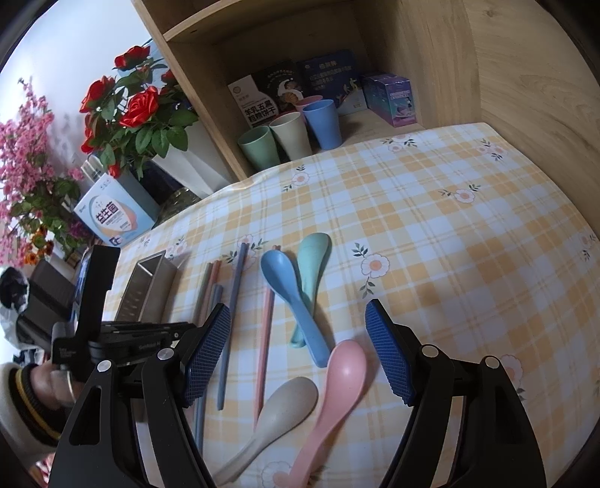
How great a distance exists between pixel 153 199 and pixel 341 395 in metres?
0.720

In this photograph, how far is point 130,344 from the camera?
0.139 meters

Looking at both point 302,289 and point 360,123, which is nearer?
point 302,289

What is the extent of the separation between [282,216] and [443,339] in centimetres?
26.8

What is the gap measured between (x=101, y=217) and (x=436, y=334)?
86.0 centimetres

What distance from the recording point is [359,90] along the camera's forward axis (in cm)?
53.2

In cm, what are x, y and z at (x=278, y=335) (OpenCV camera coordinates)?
(-1.8, 8.7, 22.3)

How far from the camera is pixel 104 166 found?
0.288 m

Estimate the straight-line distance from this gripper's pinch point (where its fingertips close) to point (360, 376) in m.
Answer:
0.077

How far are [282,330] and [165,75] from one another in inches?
20.31

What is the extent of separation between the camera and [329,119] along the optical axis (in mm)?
418

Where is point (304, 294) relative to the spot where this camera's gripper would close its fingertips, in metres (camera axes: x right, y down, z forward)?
(0.007, 0.009, 0.104)

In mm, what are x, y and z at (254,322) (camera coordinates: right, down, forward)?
(-46, 80, 243)

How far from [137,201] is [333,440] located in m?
0.696

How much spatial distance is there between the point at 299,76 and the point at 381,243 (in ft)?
1.569

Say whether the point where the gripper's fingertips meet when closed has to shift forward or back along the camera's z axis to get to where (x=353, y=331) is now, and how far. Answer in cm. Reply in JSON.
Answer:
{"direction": "forward", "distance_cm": 6.6}

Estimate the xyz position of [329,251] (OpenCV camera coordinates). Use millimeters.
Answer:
(38, 2, 264)

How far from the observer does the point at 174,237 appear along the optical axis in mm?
441

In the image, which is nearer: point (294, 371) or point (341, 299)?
point (294, 371)

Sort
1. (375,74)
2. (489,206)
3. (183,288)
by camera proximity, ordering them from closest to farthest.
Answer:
(489,206)
(183,288)
(375,74)

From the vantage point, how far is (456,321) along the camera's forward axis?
16.1 centimetres

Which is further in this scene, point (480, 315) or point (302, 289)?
point (302, 289)

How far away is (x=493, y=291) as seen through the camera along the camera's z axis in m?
0.159

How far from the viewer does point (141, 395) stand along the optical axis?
54 millimetres

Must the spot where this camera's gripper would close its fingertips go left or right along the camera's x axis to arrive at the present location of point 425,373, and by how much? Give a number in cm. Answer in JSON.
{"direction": "right", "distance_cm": 4.1}

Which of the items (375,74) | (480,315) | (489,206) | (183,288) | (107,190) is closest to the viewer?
(480,315)

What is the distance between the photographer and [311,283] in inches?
9.39
